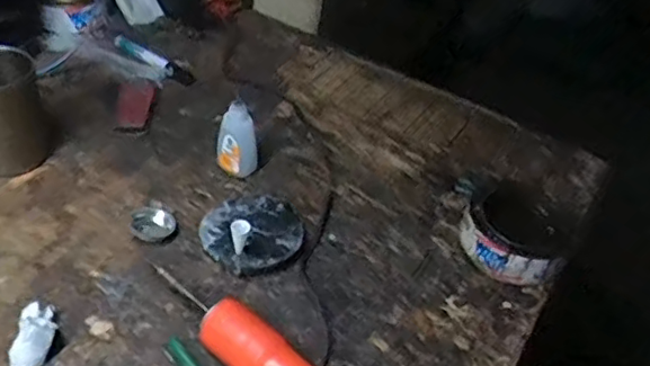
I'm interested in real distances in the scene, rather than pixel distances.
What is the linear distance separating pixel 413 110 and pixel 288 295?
353 millimetres

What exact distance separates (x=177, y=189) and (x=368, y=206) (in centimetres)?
20.2

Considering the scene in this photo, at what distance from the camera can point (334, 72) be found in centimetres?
90.8

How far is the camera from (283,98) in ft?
2.749

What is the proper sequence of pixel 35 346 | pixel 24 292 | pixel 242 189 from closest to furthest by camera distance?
pixel 35 346 < pixel 24 292 < pixel 242 189

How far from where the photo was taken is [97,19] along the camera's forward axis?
89.4 centimetres

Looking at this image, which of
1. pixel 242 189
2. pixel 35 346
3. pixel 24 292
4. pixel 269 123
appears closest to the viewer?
pixel 35 346

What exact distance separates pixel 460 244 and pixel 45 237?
40.7cm

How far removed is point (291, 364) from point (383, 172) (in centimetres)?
30.7

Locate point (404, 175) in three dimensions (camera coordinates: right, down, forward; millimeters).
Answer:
(90, -9, 761)

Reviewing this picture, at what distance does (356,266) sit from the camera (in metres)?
0.645

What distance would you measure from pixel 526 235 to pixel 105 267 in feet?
1.430

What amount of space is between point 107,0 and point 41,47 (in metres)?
0.122

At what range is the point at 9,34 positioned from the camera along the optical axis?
0.829 metres

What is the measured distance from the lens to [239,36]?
3.078 ft

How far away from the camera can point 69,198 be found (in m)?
0.662

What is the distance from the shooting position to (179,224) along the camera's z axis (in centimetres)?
65.1

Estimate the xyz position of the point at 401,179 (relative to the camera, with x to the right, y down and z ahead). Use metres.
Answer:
(0.085, -0.004, 0.753)

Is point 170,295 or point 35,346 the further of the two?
point 170,295

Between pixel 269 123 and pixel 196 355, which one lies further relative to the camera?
pixel 269 123

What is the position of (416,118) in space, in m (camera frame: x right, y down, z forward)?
(0.114, -0.080, 0.843)

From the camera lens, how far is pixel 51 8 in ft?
2.876

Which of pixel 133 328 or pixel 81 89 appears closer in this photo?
pixel 133 328
